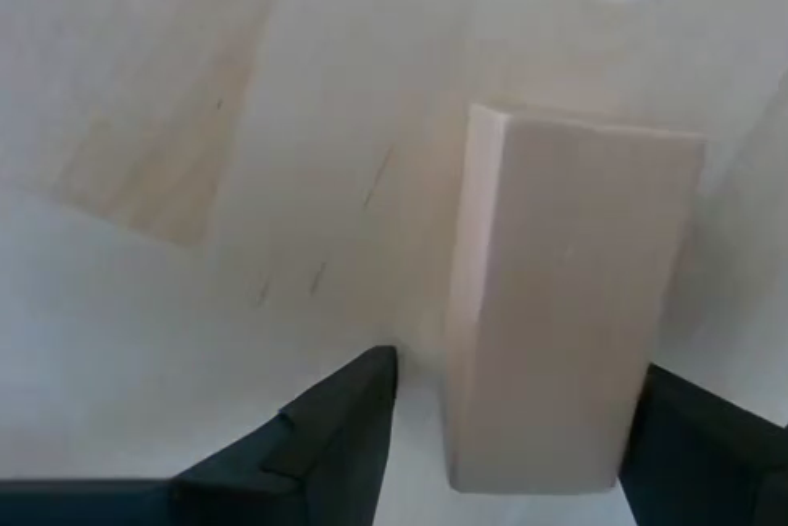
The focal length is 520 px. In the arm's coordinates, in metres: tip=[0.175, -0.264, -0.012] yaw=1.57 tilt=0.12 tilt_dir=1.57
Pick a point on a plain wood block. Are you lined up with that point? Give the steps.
Plain wood block: at (571, 294)
Where the gripper would land: (501, 373)
Offset right in the picture ≈ 0.004 m
Offset up in the picture ≈ 0.028 m
Picture right, in the arm's axes = (cos(yaw), sin(yaw)) = (cos(1.57), sin(1.57)) = (0.001, 1.000)
Picture up, in the arm's axes = (-sin(yaw), cos(yaw)) = (-1.000, 0.001)
Move = offset right · picture right + offset up · picture up = 0.004 · (0.001, 1.000) + 0.028 · (-1.000, 0.001) = (-0.028, 0.004) m
Goal = tip + move = (0.175, -0.264) + (-0.028, 0.004) = (0.147, -0.260) m
Distance to move = √((-0.028)² + 0.004²) = 0.028 m
Lined up (within 0.02 m)? 0.028 ≥ 0.02, so no
